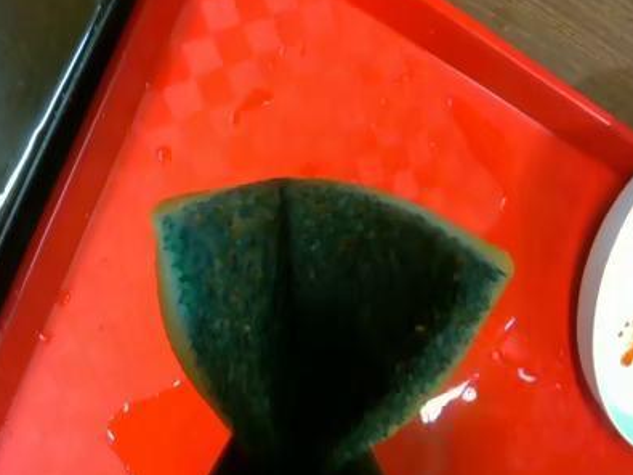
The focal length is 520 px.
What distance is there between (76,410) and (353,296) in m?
0.153

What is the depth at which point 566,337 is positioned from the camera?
0.267 meters

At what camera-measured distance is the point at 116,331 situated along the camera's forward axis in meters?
0.189

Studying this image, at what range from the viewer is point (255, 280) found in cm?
7.6

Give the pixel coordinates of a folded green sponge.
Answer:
[324,304]

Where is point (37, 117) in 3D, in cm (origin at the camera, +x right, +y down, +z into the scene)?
(-9.5, -4.0, 17.3)

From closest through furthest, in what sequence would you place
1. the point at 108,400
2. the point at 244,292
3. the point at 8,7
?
the point at 244,292 → the point at 8,7 → the point at 108,400

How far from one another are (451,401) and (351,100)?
0.145 m

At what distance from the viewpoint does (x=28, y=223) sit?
175 mm

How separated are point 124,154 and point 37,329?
6.9 centimetres

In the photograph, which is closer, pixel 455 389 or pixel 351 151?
pixel 351 151

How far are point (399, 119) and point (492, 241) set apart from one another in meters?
0.074

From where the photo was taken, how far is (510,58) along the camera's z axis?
0.746 ft

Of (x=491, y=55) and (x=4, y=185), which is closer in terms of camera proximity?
(x=4, y=185)

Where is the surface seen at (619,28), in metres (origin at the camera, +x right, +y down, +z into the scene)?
(0.154, -0.107, 0.270)

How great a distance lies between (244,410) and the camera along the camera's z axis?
0.238ft

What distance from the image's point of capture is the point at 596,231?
0.269 m

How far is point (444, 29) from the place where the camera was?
0.719ft
